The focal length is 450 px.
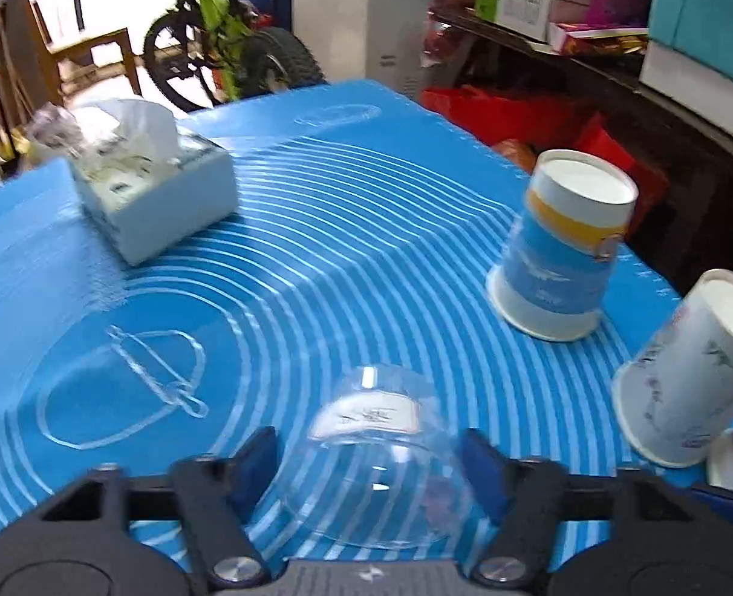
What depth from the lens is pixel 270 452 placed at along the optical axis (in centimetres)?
12.4

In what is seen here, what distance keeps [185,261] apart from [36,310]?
4.30 inches

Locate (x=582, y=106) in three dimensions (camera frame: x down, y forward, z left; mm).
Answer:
(-457, 906, -500)

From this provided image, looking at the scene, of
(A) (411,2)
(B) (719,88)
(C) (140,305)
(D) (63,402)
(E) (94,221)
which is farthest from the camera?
(A) (411,2)

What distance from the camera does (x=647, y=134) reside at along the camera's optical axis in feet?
2.464

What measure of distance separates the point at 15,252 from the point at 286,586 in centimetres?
36.0

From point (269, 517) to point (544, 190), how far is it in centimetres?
18.7

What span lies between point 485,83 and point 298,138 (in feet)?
2.932

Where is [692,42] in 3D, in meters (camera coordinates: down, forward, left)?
(-0.427, 0.498, -0.519)

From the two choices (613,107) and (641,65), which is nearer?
(641,65)

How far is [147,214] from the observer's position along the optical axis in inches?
9.85

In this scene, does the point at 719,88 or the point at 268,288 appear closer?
the point at 268,288

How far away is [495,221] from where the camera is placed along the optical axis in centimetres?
30.6

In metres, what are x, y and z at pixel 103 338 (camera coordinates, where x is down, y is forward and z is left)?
(0.020, 0.222, 0.147)

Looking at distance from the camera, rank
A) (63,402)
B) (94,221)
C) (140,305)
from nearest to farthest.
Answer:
(63,402) → (140,305) → (94,221)

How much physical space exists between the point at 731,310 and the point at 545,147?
0.930 m

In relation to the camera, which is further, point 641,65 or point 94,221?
point 641,65

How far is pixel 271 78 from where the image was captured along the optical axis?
0.735 meters

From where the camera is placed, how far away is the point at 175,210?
264 millimetres

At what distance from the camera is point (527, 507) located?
75mm

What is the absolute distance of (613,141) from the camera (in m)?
0.692

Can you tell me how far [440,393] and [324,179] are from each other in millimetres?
201

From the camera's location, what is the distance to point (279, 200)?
1.040 ft
